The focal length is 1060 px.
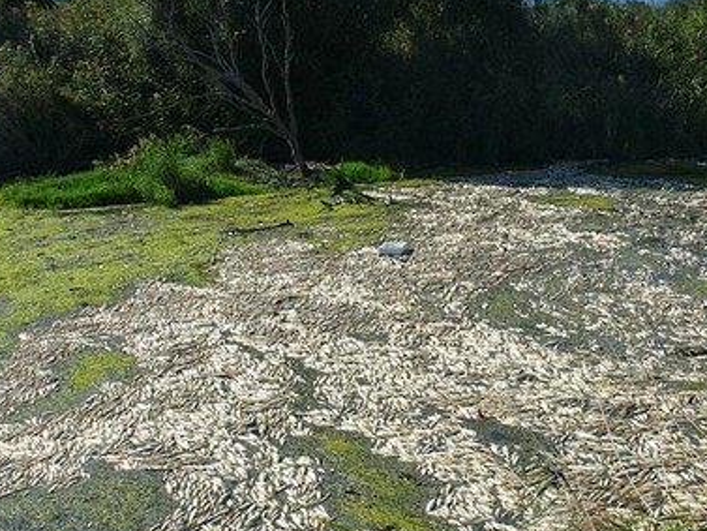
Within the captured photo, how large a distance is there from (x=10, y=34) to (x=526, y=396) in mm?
23797

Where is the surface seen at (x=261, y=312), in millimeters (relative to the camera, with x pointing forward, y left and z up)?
(12007, 1004, -523)

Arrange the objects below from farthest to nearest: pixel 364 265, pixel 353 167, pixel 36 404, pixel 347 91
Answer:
pixel 347 91 → pixel 353 167 → pixel 364 265 → pixel 36 404

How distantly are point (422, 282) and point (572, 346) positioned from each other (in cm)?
307

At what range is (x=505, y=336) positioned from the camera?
34.6 feet

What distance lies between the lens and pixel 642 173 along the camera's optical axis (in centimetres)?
2272

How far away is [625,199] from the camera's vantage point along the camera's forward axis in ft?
62.1

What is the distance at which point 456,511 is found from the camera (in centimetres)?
694

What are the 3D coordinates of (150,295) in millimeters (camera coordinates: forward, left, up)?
(13065, 2387, -360)

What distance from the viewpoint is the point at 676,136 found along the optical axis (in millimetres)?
25775

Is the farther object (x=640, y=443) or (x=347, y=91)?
(x=347, y=91)

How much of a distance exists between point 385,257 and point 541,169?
34.9 ft

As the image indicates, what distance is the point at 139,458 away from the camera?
8.20 metres

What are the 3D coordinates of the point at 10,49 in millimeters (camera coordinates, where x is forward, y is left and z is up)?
(27307, 8299, 5274)

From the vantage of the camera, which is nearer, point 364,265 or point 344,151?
point 364,265

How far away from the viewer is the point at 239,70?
25133 mm

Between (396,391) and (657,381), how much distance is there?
2277 millimetres

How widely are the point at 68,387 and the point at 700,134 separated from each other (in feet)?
65.7

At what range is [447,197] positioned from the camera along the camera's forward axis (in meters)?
19.6

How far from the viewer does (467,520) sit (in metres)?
6.79

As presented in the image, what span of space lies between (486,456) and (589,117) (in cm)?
1967

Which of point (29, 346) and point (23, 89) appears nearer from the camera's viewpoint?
point (29, 346)

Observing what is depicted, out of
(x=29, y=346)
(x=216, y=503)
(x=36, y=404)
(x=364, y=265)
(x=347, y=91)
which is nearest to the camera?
(x=216, y=503)
